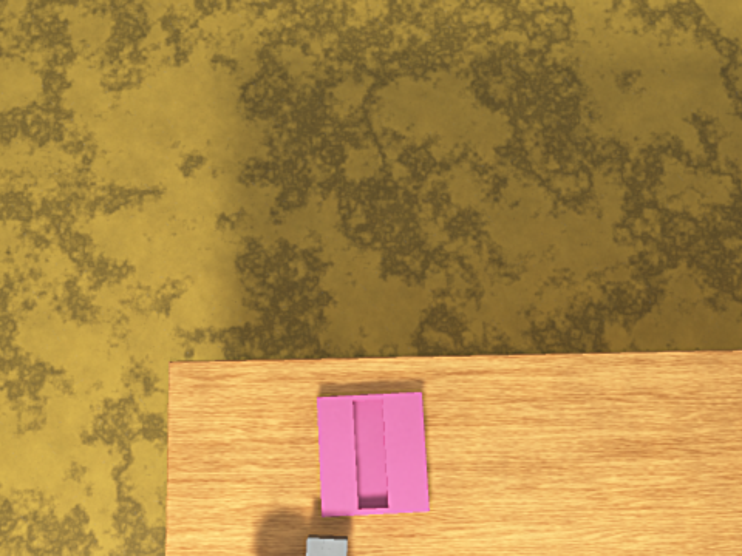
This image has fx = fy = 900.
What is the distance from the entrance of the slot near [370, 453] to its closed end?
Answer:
1.5 cm
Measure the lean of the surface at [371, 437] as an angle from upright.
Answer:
90°
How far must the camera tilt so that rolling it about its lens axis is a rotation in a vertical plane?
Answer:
79°
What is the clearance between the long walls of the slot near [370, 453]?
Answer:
3.6 cm
